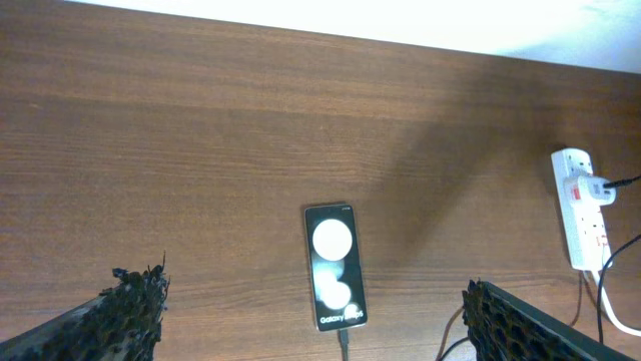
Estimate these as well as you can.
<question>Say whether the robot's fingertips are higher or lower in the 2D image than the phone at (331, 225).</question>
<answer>Lower.</answer>
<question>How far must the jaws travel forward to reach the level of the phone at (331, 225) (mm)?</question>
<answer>Roughly 317 mm.</answer>
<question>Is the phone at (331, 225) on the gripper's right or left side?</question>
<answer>Right.</answer>
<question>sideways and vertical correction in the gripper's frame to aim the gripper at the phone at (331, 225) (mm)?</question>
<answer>Right by 14 mm; down by 187 mm.</answer>
